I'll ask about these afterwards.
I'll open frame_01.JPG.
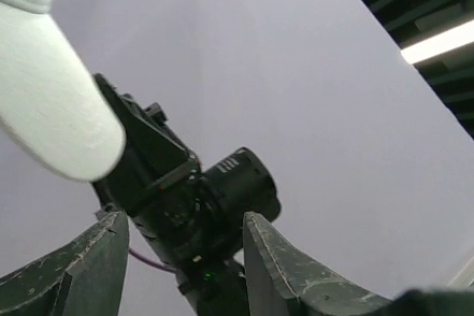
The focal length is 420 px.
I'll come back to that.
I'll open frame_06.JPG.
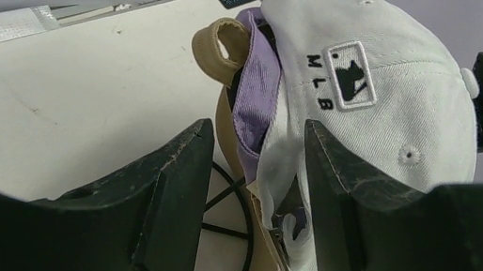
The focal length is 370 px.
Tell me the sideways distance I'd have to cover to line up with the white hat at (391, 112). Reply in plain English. For the fingers to line up with the white hat at (391, 112), the hand should shift 0.055 m to the right.
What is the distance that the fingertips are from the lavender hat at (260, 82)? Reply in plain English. The gap between the jaw tips and the lavender hat at (260, 82) is about 0.021 m.
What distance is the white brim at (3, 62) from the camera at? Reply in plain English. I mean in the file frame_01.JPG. The camera is separated from the white brim at (3, 62) by 0.146 m.
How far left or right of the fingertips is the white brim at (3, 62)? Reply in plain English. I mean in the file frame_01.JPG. Lining my fingers up with the white brim at (3, 62) takes a sideways move of 0.063 m to the left.
